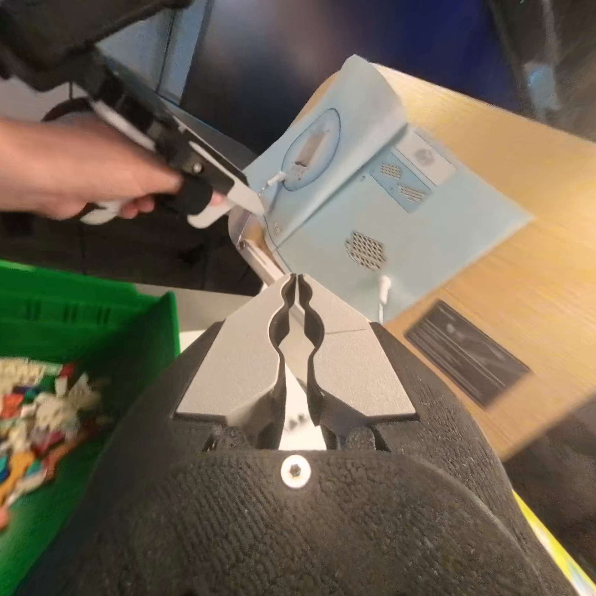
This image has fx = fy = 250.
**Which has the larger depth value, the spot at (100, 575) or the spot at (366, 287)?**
the spot at (366, 287)

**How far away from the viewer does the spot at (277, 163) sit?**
around 28.6 cm

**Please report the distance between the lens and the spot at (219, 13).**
around 76.4 cm

